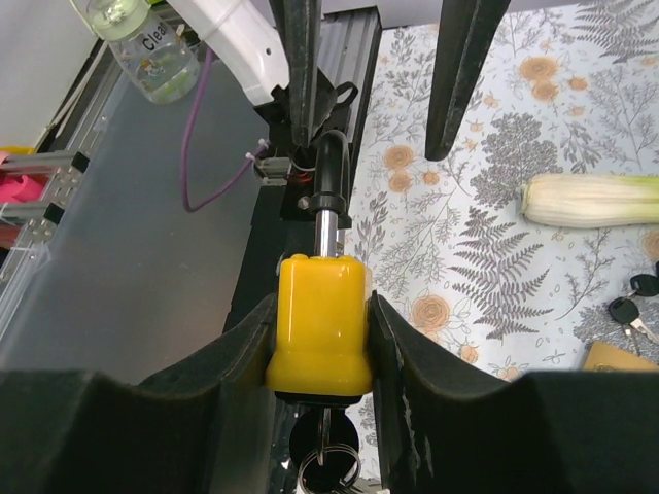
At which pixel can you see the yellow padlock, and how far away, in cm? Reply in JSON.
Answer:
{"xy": [319, 329], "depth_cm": 10.1}

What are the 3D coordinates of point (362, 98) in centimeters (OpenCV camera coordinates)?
(4.9, -22.7, 59.9)

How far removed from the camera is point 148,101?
2.515 ft

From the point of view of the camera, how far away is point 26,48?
2.003m

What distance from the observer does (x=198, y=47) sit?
0.772m

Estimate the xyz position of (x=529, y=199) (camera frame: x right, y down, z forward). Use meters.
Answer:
(0.208, -0.054, 0.418)

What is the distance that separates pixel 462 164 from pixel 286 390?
0.462 m

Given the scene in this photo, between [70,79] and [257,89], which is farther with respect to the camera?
[70,79]

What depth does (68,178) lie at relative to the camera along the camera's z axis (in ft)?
2.379

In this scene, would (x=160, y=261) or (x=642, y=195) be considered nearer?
(x=642, y=195)

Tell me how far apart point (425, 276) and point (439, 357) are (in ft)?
1.233

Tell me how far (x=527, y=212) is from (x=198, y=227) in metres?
0.432

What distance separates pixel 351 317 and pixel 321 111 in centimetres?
40.7

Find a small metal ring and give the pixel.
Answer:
[322,453]

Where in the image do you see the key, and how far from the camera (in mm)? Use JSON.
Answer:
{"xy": [624, 310], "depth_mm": 370}

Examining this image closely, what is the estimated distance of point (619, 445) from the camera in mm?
31

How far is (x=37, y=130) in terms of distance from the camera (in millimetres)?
2098

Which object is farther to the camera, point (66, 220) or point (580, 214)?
point (66, 220)

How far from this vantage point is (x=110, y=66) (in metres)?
0.868

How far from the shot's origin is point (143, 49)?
2.148 feet
